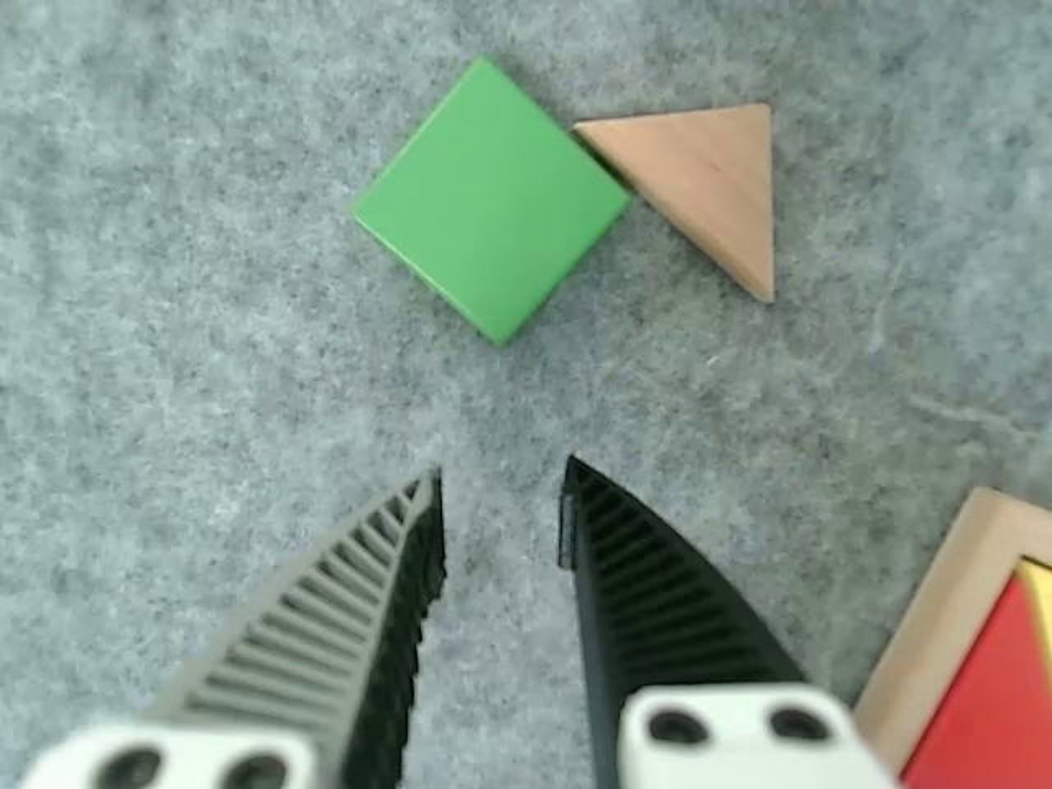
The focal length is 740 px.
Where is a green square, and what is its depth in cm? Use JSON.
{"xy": [490, 204], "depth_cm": 12.7}
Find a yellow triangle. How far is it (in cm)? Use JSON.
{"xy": [1036, 576], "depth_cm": 14.9}
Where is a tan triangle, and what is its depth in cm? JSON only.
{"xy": [699, 165], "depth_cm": 13.0}
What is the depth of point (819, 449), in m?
0.150
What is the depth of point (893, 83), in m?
0.138
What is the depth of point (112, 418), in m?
0.140
